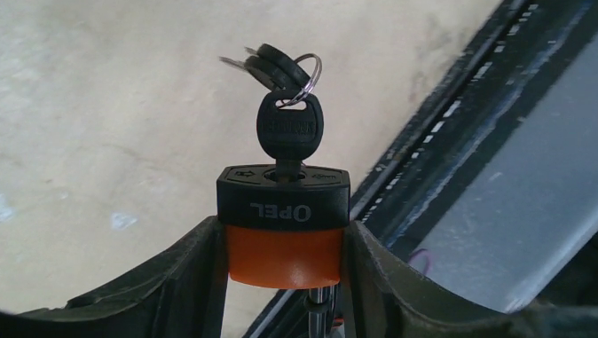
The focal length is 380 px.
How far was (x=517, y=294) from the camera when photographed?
2.341 ft

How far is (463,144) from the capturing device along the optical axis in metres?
0.401

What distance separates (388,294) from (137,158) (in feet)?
0.728

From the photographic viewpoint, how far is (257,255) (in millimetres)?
132

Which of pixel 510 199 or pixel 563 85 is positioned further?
pixel 510 199

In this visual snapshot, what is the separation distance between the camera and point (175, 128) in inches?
10.11

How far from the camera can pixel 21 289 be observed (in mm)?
269

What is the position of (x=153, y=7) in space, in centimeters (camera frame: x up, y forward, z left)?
(9.1, 21.3, 8.2)

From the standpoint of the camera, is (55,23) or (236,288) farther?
(236,288)

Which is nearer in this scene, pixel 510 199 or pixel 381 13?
pixel 381 13

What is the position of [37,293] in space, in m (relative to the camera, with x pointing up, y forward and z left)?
(-0.089, 0.276, 0.187)

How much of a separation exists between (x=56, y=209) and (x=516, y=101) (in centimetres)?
43.2

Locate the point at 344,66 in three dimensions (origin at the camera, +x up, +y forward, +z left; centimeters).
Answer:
(7.9, 29.1, -3.5)

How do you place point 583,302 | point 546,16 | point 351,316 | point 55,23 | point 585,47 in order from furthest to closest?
point 583,302
point 585,47
point 546,16
point 55,23
point 351,316

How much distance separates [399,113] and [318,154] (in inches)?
3.40

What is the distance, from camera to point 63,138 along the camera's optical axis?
0.751 ft

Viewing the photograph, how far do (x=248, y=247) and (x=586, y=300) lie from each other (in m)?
0.947

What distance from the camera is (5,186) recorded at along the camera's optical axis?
22.9 cm

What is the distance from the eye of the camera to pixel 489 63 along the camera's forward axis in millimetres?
360

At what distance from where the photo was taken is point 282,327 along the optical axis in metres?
0.429

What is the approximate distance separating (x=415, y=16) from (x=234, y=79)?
0.153 metres

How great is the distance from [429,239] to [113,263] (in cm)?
35.0

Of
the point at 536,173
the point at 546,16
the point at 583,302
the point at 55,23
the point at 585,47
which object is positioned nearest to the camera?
the point at 55,23
